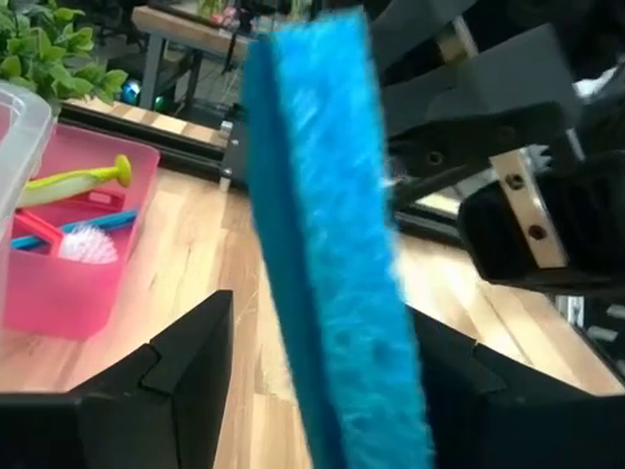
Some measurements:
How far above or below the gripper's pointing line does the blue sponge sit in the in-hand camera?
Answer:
Up 0.051 m.
